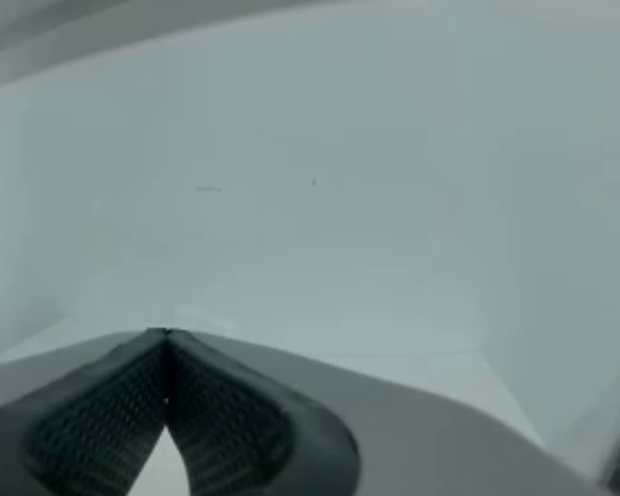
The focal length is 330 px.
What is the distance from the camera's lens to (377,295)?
558mm

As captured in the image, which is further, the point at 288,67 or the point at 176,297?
the point at 176,297

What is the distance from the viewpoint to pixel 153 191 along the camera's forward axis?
535 millimetres

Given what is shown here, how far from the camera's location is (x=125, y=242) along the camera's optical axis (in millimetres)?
561

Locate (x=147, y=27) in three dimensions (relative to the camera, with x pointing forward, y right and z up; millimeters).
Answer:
(459, -267, 391)

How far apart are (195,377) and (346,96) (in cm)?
48.0

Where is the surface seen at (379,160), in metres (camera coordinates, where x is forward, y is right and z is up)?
(0.510, 0.107, 0.125)

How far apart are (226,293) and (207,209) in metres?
0.15

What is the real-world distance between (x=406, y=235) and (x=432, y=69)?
247 millimetres

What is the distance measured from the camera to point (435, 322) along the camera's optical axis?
0.56 m

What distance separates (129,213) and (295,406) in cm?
57.7

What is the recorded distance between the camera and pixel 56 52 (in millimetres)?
468

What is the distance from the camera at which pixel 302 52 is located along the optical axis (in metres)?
0.47

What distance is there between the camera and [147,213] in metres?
0.55

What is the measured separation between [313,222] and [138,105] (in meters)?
0.37

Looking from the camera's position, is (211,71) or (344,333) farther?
(344,333)

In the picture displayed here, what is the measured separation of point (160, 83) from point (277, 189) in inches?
10.94

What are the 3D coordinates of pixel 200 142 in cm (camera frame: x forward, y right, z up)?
(51.1, -17.3, 17.1)

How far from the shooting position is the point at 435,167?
510 mm

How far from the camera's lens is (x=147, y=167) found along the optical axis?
525mm
